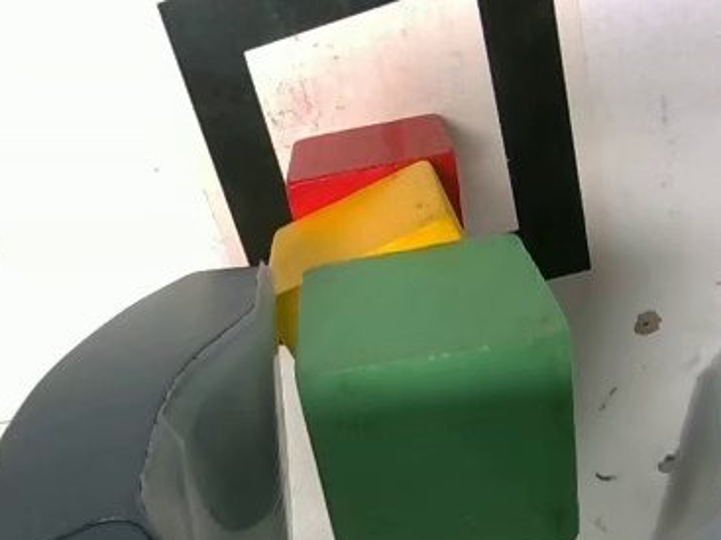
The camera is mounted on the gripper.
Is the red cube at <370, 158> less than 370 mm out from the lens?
Yes
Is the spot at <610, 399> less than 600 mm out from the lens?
Yes
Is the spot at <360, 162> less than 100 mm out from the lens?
No
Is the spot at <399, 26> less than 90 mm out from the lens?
No
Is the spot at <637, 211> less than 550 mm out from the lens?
Yes
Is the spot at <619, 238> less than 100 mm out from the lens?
No
